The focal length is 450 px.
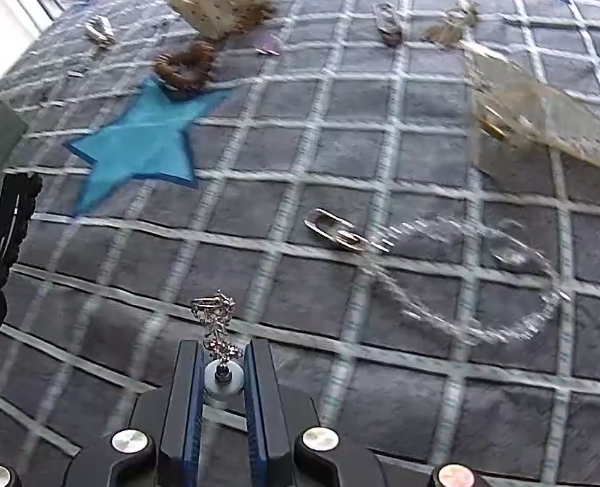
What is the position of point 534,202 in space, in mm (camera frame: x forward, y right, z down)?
(180, 106, -18)

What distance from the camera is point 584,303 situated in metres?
0.15

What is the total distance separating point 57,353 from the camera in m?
0.19

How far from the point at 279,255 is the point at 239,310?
0.03 meters

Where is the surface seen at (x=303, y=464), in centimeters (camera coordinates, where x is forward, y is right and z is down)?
(7.6, 0.2, 4.1)

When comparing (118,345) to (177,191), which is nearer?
(118,345)

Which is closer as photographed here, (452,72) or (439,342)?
(439,342)

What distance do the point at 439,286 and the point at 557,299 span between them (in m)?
0.05

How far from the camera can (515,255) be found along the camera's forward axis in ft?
0.56

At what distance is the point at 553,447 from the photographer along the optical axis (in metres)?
0.13

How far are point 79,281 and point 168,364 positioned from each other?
7.9 centimetres

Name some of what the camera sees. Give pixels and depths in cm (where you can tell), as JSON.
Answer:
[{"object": "metal clasp", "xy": [337, 230], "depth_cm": 19.6}, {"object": "round bead", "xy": [224, 380], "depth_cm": 12.9}, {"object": "grey checked bedspread", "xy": [596, 438]}]

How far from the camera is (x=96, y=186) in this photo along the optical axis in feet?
0.84

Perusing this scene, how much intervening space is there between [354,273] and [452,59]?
15.2 cm

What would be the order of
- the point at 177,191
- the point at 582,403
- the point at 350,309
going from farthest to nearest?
1. the point at 177,191
2. the point at 350,309
3. the point at 582,403

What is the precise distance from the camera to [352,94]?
0.797 feet

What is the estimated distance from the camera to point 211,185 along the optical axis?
230 millimetres

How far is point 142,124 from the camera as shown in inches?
10.96
